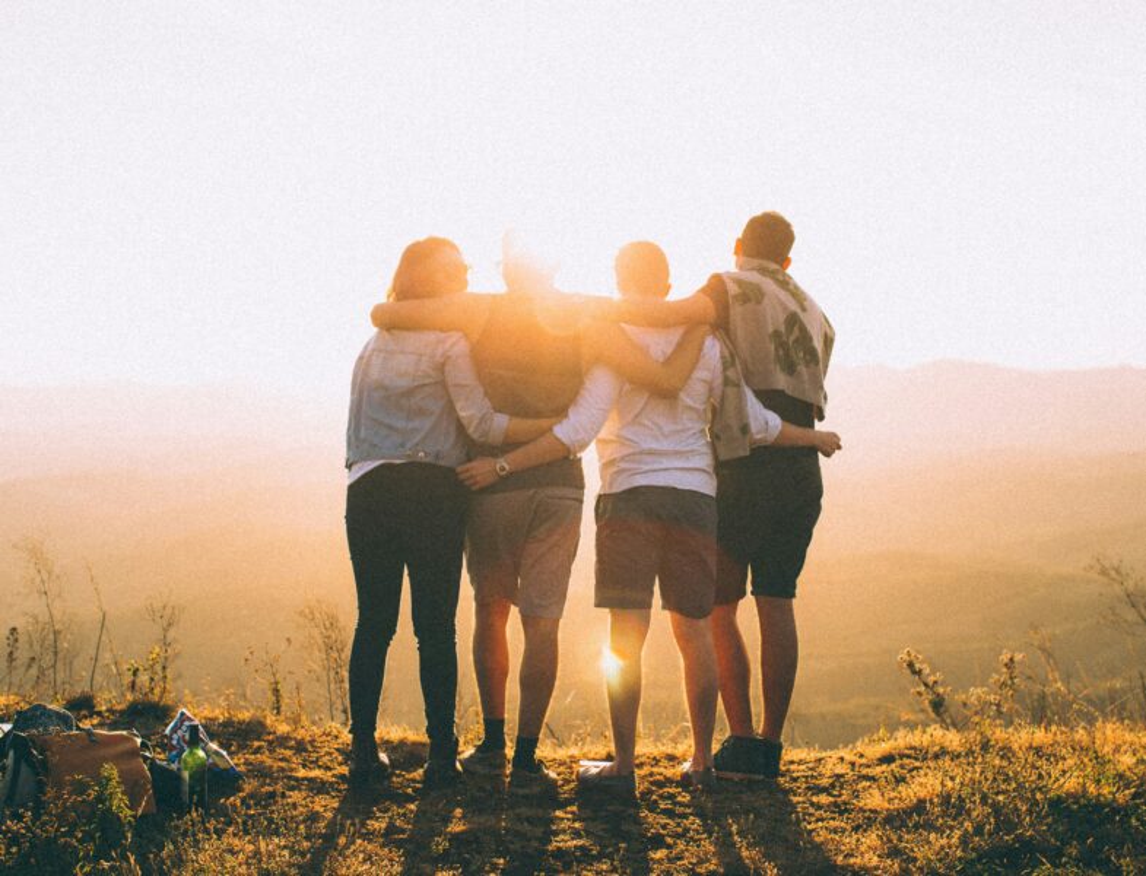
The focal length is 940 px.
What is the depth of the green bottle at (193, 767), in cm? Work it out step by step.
Endpoints: (193, 724), (192, 810)
Actual span ≈ 36.3 cm
Apparent span = √((193 − 192)² + (810 − 724)²) = 86 px
Distance = focal length × actual span / apparent span = 940 × 36.3 / 86 = 396.8 cm
